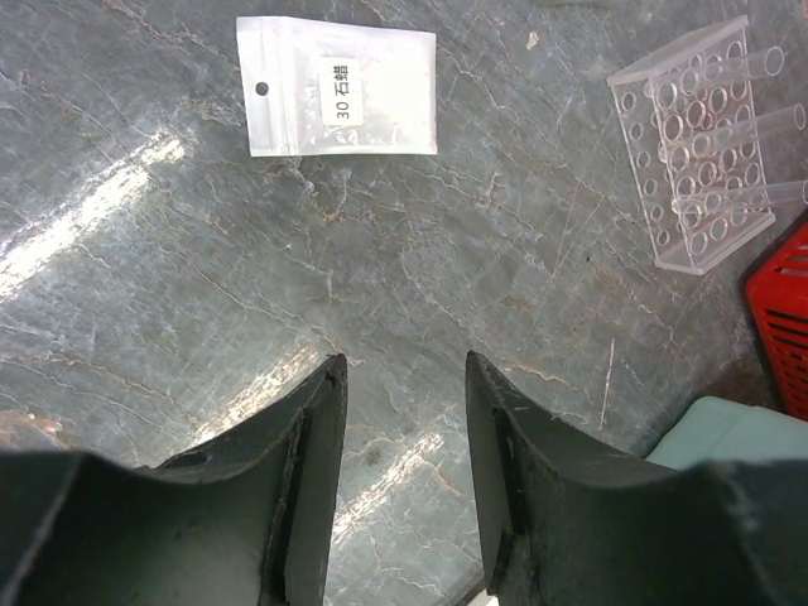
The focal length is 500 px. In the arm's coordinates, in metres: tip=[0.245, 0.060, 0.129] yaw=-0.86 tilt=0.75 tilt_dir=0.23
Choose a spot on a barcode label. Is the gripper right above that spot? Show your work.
Barcode label: pixel (341, 82)
Spot straight below the gripper: (316, 297)
Offset right in the image ≈ 0.014 m
Offset up in the image ≈ 0.104 m
Image right, in the arm's axes = (cos(yaw), sin(yaw)) = (cos(-0.86), sin(-0.86)) = (0.652, -0.758)
Image up, in the arm's axes = (-sin(yaw), cos(yaw)) = (0.758, 0.652)
Move = offset right · image right + offset up · image up = 0.014 · (0.652, -0.758) + 0.104 · (0.758, 0.652) = (0.088, 0.057) m
New position = tip + move = (0.245, 0.060) + (0.088, 0.057) = (0.333, 0.117) m
Distance to move = √(0.088² + 0.057²) = 0.105 m
Lined up (within 0.02 m)? 0.105 ≥ 0.02, so no
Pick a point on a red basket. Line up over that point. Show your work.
Red basket: pixel (778, 284)
Spot straight below the gripper: (316, 297)
Offset right in the image ≈ 0.328 m
Offset up in the image ≈ -0.012 m, after correcting for the viewing angle (in raw pixels, the point is above the landing spot)
Image right, in the arm's axes = (cos(yaw), sin(yaw)) = (cos(-0.86), sin(-0.86)) = (0.652, -0.758)
Image up, in the arm's axes = (-sin(yaw), cos(yaw)) = (0.758, 0.652)
Move = offset right · image right + offset up · image up = 0.328 · (0.652, -0.758) + (-0.012) · (0.758, 0.652) = (0.205, -0.256) m
New position = tip + move = (0.245, 0.060) + (0.205, -0.256) = (0.450, -0.196) m
Distance to move = √(0.205² + (-0.256)²) = 0.328 m
Lined up before moving (within 0.02 m)? 0.328 ≥ 0.02, so no
